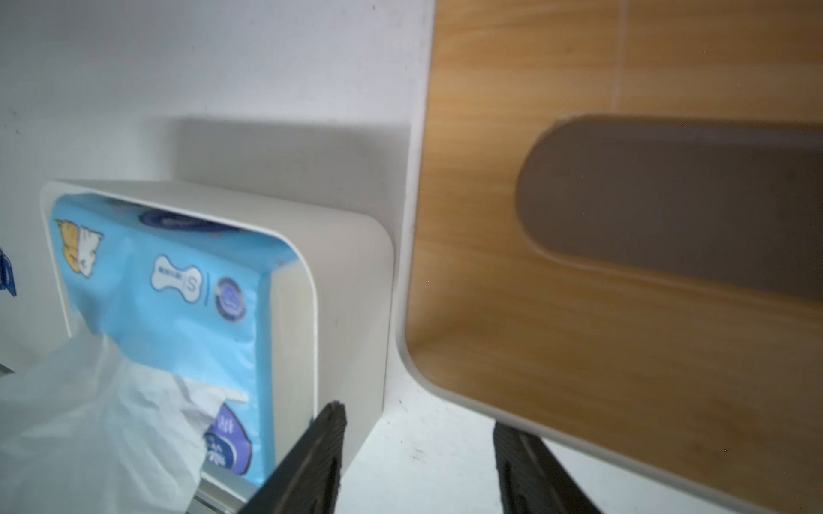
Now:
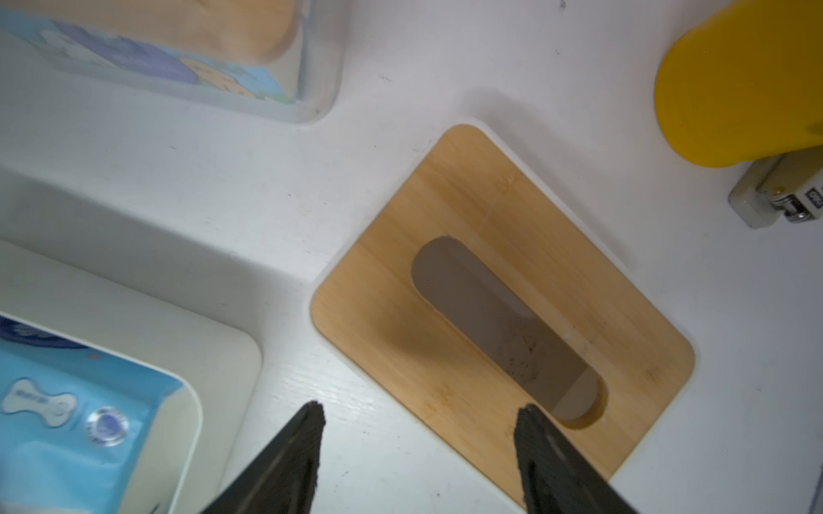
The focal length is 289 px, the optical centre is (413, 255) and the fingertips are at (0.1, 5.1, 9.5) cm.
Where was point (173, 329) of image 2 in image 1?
[289, 211]
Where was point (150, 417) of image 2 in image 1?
[264, 288]
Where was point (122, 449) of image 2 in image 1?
[249, 326]
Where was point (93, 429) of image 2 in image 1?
[221, 303]
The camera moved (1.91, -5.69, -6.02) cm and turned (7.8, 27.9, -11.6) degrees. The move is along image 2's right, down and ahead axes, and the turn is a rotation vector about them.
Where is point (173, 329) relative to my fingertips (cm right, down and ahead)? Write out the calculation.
Same point in image 1: (289, 211)
Lens distortion: small
Corrected for the turn = (289, 211) rotated by (-7.8, -27.9, 11.6) degrees = (78, 189)
Shift in y = 189 − 329 = -140 px
Pixels from centre = 189 − 255 = -66 px
Depth = (focal length × move down − pixels from centre × move ahead) ÷ shift = (289 × (-5.69) − (-66) × (-6.02)) ÷ (-140) = (-1644.41 − 397.32) ÷ (-140) = -2041.73 ÷ (-140) = 14.6 cm
Right of the camera ≈ -12.2 cm
Down from the camera ≈ 3.5 cm
Offset = (right, down, depth) − fingertips = (-12.2, 3.5, 14.6) − (0.1, 5.1, 9.5) = (-12.3, -1.6, 5.1) cm
Between the fingers? no
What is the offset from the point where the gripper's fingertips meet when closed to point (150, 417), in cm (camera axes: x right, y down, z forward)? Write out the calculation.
Same point in image 1: (264, 288)
Lens distortion: small
Corrected for the turn = (264, 288) rotated by (-7.8, -27.9, 11.6) degrees = (-23, 290)
Shift in x = -23 − 150 = -173 px
Pixels from centre = -23 − 413 = -436 px
Depth = (focal length × move right − pixels from centre × move ahead) ÷ shift = (289 × 1.91 − (-436) × (-6.02)) ÷ (-173) = (551.99 − 2624.72) ÷ (-173) = -2072.73 ÷ (-173) = 12.0 cm
Right of the camera ≈ -11.0 cm
Down from the camera ≈ 6.3 cm
Offset = (right, down, depth) − fingertips = (-11.0, 6.3, 12.0) − (0.1, 5.1, 9.5) = (-11.1, 1.2, 2.5) cm
Between the fingers? no
